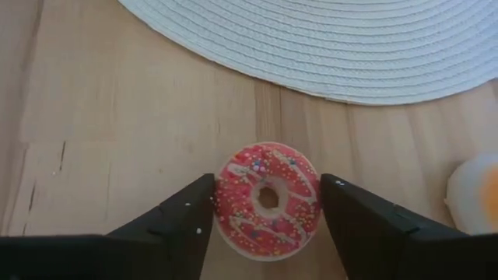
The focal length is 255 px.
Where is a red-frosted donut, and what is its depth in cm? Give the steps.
Pixel: (266, 199)
Edges: (263, 142), (270, 260)
Size in pixels = sqrt((270 - 263)**2 + (260 - 142)**2) = 118 px
Actual size ~ 4.6 cm
Distance = focal length * actual size / size in pixels = 255 * 4.6 / 118 = 9.9 cm
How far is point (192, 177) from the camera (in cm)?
11.9
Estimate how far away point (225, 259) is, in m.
0.110
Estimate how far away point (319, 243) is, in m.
0.115
